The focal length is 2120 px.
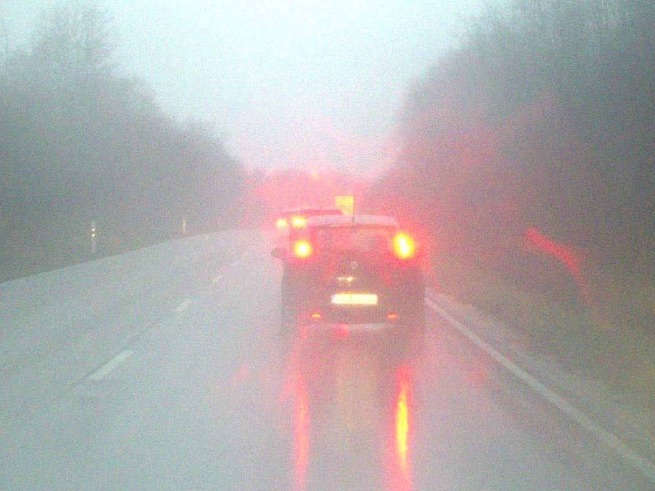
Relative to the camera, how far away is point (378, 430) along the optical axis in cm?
2360

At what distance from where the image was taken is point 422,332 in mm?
23462

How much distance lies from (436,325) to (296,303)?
1567mm

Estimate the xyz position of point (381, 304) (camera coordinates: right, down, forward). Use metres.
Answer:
(0.59, 0.64, 23.50)

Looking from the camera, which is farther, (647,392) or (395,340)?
(395,340)

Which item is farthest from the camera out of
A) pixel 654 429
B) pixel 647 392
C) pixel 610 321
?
pixel 610 321

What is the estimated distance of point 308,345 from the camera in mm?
23515

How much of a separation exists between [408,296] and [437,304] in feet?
1.08

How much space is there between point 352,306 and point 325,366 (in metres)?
0.73

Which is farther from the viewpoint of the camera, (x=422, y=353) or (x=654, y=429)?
(x=422, y=353)

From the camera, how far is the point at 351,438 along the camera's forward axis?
2355 centimetres

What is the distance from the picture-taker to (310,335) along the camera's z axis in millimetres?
23522

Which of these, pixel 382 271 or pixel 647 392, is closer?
pixel 647 392

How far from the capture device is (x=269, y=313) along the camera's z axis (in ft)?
76.6

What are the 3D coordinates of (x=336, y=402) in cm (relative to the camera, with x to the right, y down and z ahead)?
(10, 172, 2347)

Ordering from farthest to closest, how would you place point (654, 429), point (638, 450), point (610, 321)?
point (610, 321) → point (654, 429) → point (638, 450)

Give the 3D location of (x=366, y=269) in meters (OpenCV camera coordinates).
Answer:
(0.44, 0.26, 23.54)

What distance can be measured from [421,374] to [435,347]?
1.16 ft

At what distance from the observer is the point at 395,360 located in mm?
23469

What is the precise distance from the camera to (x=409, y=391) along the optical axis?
76.9 feet

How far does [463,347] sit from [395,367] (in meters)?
0.79

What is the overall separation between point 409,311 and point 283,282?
4.74 ft

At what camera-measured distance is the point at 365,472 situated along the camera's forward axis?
76.7ft
